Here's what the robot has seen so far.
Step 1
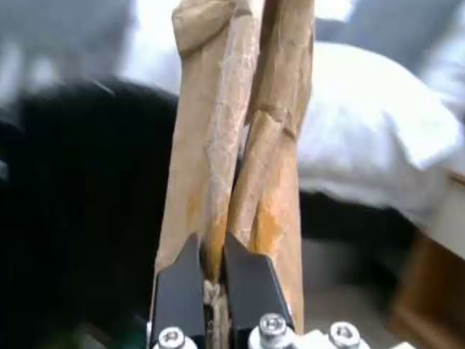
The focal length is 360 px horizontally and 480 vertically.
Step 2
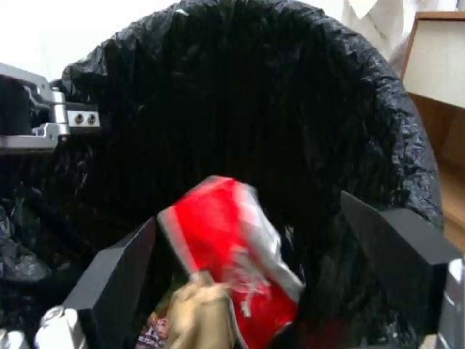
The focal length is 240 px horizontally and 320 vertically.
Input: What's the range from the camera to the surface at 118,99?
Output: Maybe 22.8 cm.
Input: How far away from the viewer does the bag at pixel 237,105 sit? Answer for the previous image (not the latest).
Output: Roughly 14.2 cm.
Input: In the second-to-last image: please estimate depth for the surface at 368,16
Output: Maybe 137.6 cm.
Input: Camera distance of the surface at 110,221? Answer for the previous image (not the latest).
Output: Roughly 34.2 cm.
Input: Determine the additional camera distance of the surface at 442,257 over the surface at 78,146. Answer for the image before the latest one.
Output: Depth difference is 92.5 cm.
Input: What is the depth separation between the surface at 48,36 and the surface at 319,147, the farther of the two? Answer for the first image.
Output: 34.9 cm more distance.
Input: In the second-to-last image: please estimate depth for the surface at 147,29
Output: 60.2 cm.
